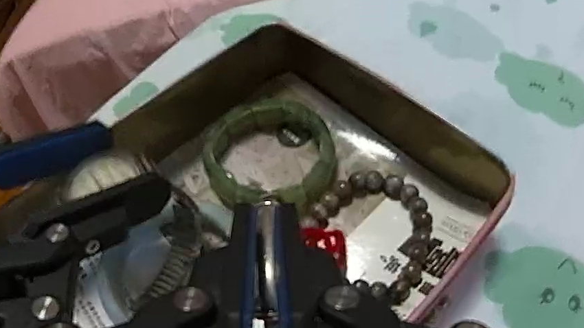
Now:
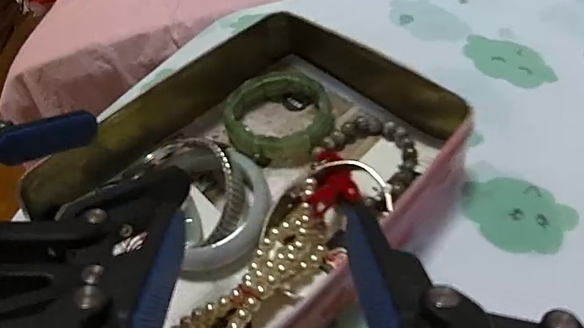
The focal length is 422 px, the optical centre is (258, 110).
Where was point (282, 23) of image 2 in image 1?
[276, 37]
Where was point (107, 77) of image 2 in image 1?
[100, 66]
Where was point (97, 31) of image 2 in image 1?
[89, 16]
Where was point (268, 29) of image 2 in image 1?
[259, 45]
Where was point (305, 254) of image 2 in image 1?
out of view
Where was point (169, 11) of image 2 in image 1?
out of view
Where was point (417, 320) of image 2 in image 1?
on the gripper
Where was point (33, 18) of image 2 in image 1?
out of view
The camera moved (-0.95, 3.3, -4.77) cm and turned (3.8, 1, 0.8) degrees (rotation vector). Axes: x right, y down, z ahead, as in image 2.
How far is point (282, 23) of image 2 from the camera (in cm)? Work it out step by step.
Same point in image 1: (276, 37)
Lens distortion: small
With the camera's turn undone = (276, 37) rotated by (-3.8, -1, -0.8) degrees = (268, 65)
Shift in y = 65 - 23 = 42 px
Pixels from centre = 65 - 110 = -45 px
Depth = (focal length * move down - pixels from centre * move ahead) / shift = (422 * 3.3 - (-45) * (-4.77)) / 42 = (1392.6 - 214.65) / 42 = 1177.95 / 42 = 28.0 cm
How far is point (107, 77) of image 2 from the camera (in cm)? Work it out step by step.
Same point in image 1: (100, 66)
Lens distortion: too large to triangulate
Estimated depth ~ 73.7 cm
